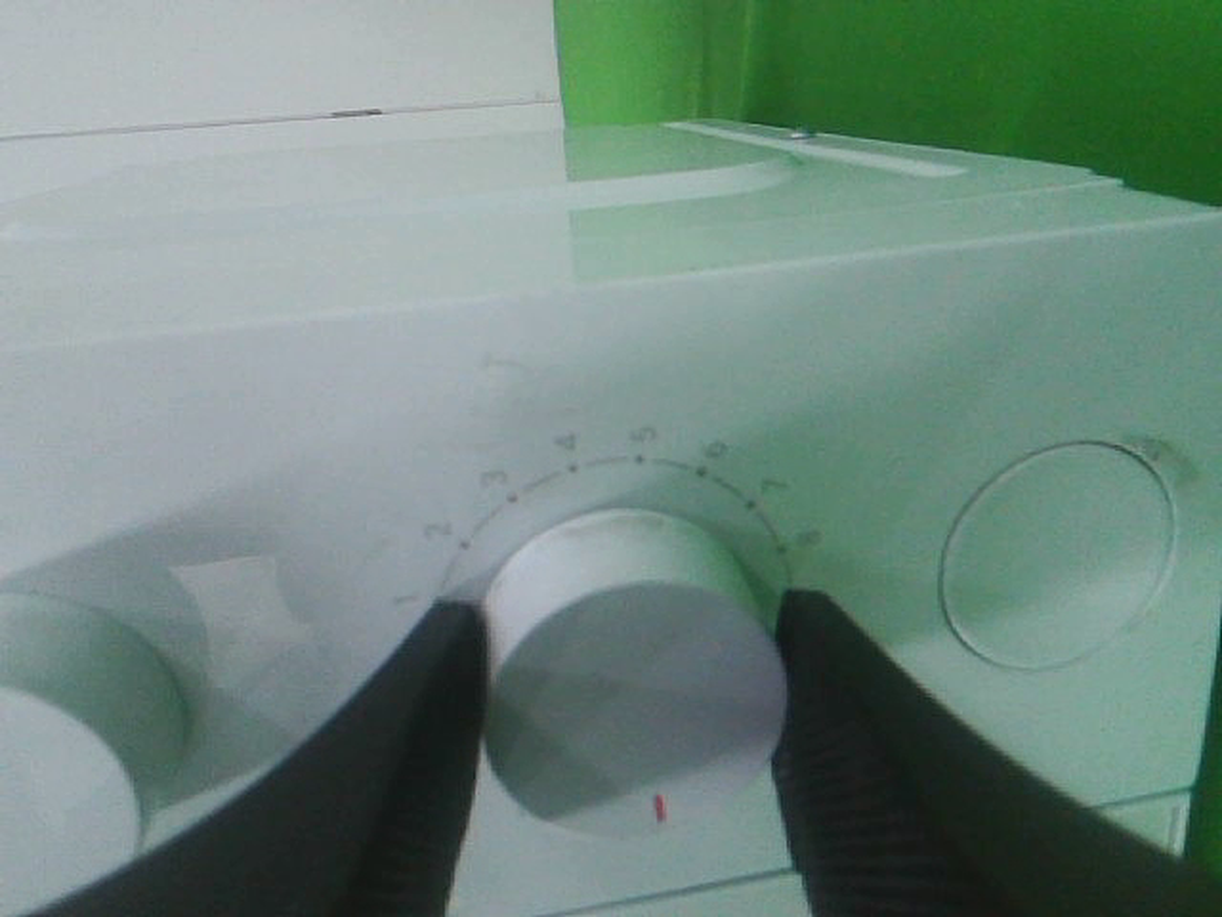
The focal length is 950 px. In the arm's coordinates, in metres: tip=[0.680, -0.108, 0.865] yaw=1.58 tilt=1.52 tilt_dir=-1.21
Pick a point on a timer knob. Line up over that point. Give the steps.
Timer knob: pixel (621, 711)
Going straight down, the gripper lands at: (612, 672)
Error right in the picture ≈ 0.010 m
Error up in the picture ≈ 0.008 m, after correcting for the viewing angle (in raw pixels, the point is below the landing spot)
Picture right, in the arm's axes = (cos(yaw), sin(yaw)) = (cos(1.58), sin(1.58)) = (-0.009, 1.000)
Picture up, in the arm's axes = (-sin(yaw), cos(yaw)) = (-1.000, -0.009)
Move = error right × picture right + error up × picture up = 0.010 × (-0.009, 1.000) + 0.008 × (-1.000, -0.009) = (-0.008, 0.010) m
Target = tip + move = (0.680, -0.108) + (-0.008, 0.010) = (0.672, -0.098) m
Distance to move = √((-0.008)² + 0.010²) = 0.013 m
Lined up before the move (within 0.02 m)? 0.013 < 0.02, so yes
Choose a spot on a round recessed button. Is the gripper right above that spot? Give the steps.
Round recessed button: pixel (1058, 556)
Going straight down, the gripper lands at: (612, 672)
Error right in the picture ≈ -0.013 m, after correcting for the viewing angle (in raw pixels, the point is right of the landing spot)
Error up in the picture ≈ 0.003 m
Picture right, in the arm's axes = (cos(yaw), sin(yaw)) = (cos(1.58), sin(1.58)) = (-0.009, 1.000)
Picture up, in the arm's axes = (-sin(yaw), cos(yaw)) = (-1.000, -0.009)
Move = error right × picture right + error up × picture up = -0.013 × (-0.009, 1.000) + 0.003 × (-1.000, -0.009) = (-0.003, -0.013) m
Target = tip + move = (0.680, -0.108) + (-0.003, -0.013) = (0.677, -0.121) m
Distance to move = √((-0.003)² + (-0.013)²) = 0.013 m
Lined up (within 0.02 m)? 0.013 < 0.02, so yes
